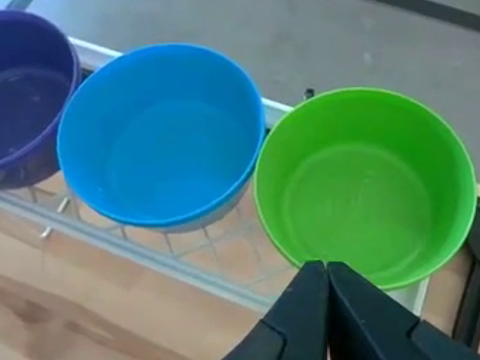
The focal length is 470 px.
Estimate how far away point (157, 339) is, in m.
0.415
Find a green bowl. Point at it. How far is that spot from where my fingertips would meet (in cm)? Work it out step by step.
Where the fingertips would meet: at (337, 288), depth ≈ 10.9 cm
Green bowl: at (367, 183), depth ≈ 29.0 cm
Ahead = object depth - fingertip depth = 29.0 - 10.9 = 18.1 cm
Right of the fingertips ≈ 3.6 cm
Down from the fingertips ≈ -3.4 cm
Distance = √(ahead² + right² + down²) = √(18.1² + 3.6² + (-3.4)²) = 18.8 cm
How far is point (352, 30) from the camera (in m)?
1.609
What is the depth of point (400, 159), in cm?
29.2
